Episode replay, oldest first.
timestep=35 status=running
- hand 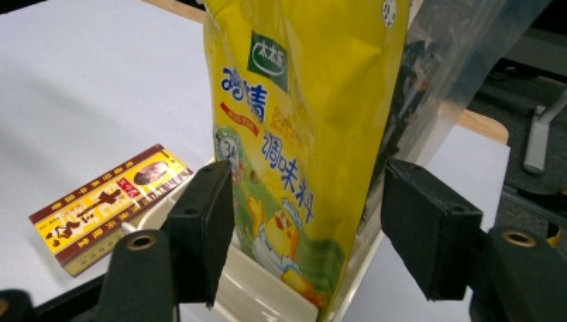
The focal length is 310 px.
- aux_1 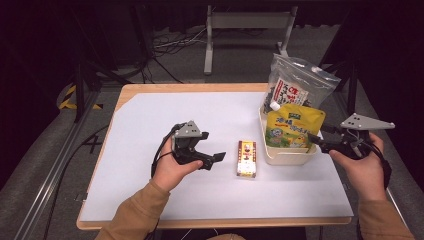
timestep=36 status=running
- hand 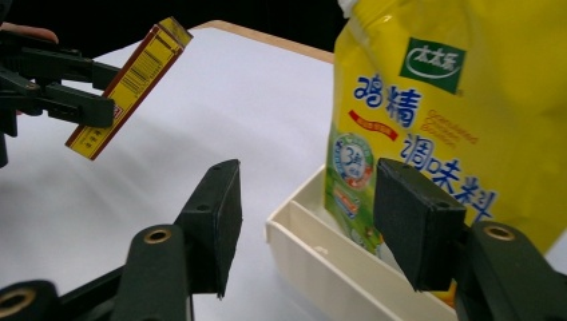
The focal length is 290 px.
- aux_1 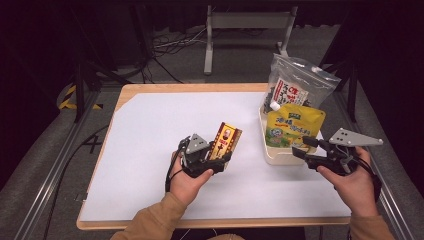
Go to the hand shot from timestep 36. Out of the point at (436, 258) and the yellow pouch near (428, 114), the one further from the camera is the yellow pouch near (428, 114).
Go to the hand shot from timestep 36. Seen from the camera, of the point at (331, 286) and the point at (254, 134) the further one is the point at (254, 134).
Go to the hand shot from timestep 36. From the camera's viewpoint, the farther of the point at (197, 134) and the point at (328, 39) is the point at (328, 39).
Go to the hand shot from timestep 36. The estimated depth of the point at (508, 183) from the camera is 4.3 in.
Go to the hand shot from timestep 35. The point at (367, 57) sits 3.4 in from the camera.
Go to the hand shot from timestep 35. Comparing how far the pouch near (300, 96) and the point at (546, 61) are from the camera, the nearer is the pouch near (300, 96).
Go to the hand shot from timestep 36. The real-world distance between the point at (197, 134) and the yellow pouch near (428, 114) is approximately 11.8 in.
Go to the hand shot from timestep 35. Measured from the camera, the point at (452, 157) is 14.0 in away.
